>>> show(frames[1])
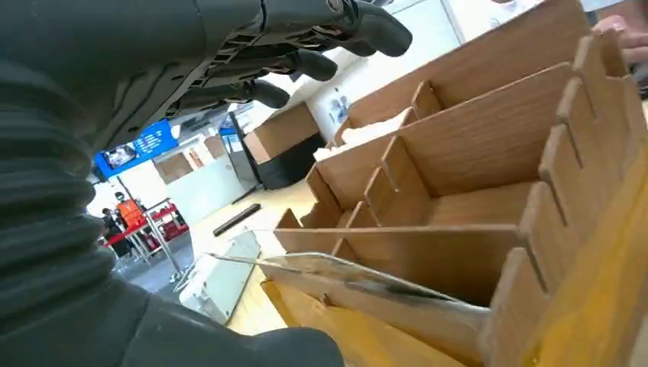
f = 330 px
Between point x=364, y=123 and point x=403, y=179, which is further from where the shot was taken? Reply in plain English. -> For point x=403, y=179 versus point x=364, y=123, the deeper object is point x=364, y=123.
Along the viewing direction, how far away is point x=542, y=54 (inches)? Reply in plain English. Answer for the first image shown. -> The scene depth at point x=542, y=54 is 6.3 inches.
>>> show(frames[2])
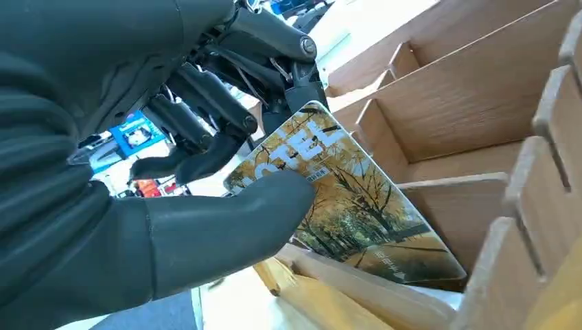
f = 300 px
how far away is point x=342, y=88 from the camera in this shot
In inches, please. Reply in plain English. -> The depth of point x=342, y=88 is 9.3 inches.
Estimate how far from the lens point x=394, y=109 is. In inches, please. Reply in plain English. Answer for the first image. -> From where the picture was taken, point x=394, y=109 is about 9.2 inches away.
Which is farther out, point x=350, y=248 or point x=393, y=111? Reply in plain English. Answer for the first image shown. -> When point x=350, y=248 and point x=393, y=111 are compared by camera distance, the farther is point x=393, y=111.
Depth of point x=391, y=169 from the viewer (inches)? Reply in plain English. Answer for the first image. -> The camera's distance to point x=391, y=169 comes out to 7.3 inches.
